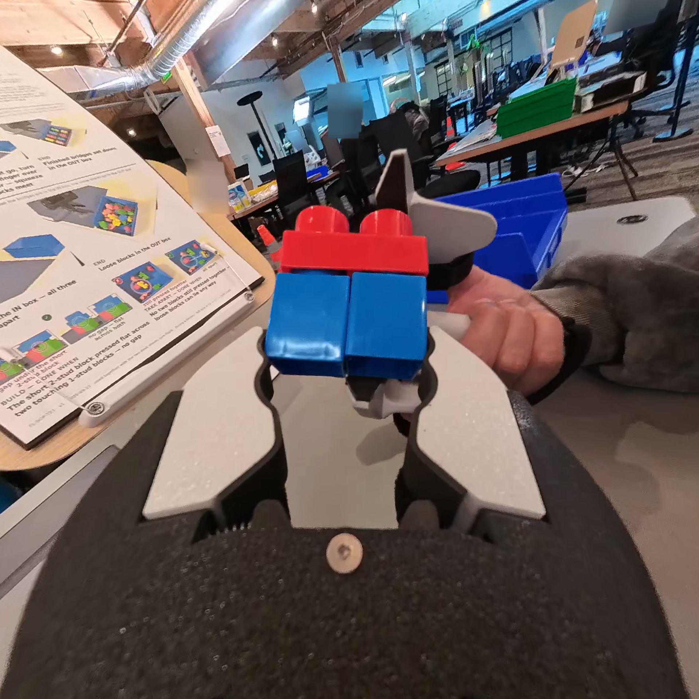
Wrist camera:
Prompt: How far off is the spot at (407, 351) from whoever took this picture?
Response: The camera is 4.4 inches from the spot at (407, 351).

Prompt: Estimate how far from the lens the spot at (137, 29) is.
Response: The camera is 156.1 inches from the spot at (137, 29).

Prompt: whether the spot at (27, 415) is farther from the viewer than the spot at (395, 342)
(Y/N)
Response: Y

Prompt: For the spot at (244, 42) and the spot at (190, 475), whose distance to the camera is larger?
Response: That would be the spot at (244, 42).

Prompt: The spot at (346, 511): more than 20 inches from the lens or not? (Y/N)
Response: N

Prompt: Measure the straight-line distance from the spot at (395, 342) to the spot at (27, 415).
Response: 12.6 inches or so.

